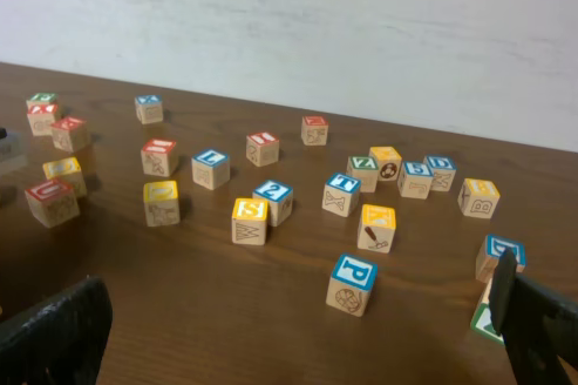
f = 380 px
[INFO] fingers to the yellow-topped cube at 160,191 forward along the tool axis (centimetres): 24.2
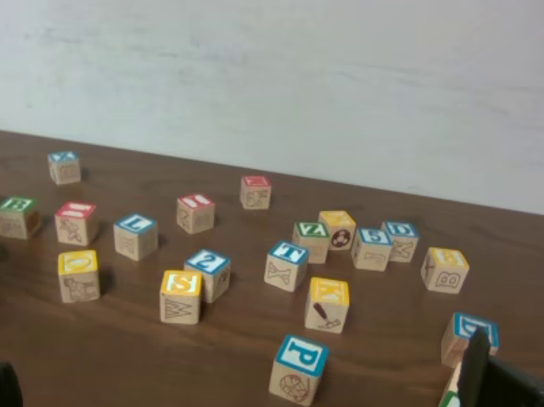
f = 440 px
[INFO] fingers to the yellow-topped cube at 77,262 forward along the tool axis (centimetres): 24.2
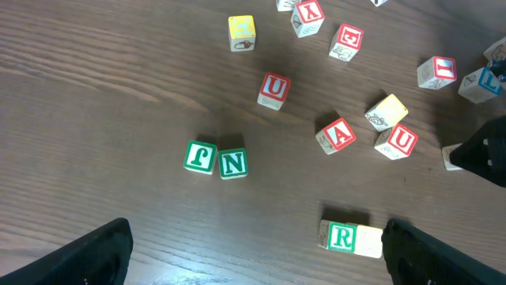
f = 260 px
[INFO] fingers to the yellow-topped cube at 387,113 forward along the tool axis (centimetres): 21.6
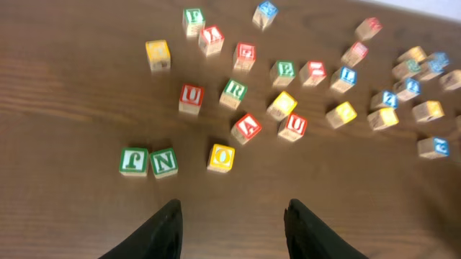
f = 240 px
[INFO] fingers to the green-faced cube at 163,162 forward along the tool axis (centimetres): 17.2
